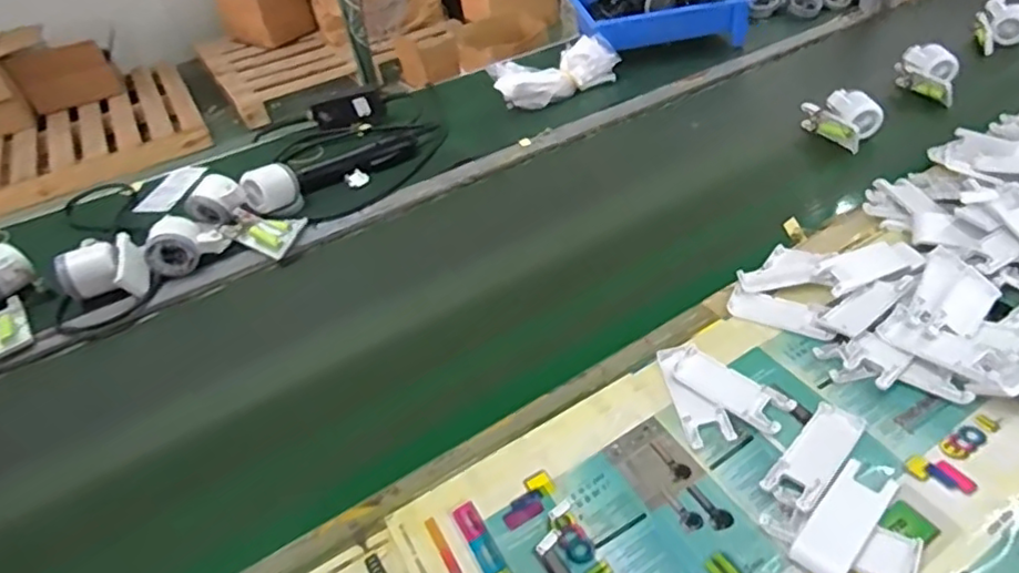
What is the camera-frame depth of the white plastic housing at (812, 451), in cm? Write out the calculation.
Edge pixels: (846, 412), (781, 503)
Physical span across the line of sight ≈ 9.1 cm
Span in pixels = √((846 - 781)² + (503 - 412)²) = 112 px
Focal length ≈ 660 px
Distance from the camera = focal length × physical span / span in pixels = 660 × 9.1 / 112 = 53.6 cm
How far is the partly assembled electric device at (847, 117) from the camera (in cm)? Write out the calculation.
Edge pixels: (800, 122), (883, 121)
Physical span across the line of sight ≈ 11.9 cm
Span in pixels = √((883 - 800)² + (122 - 121)²) = 83 px
Distance from the camera = focal length × physical span / span in pixels = 660 × 11.9 / 83 = 94.6 cm
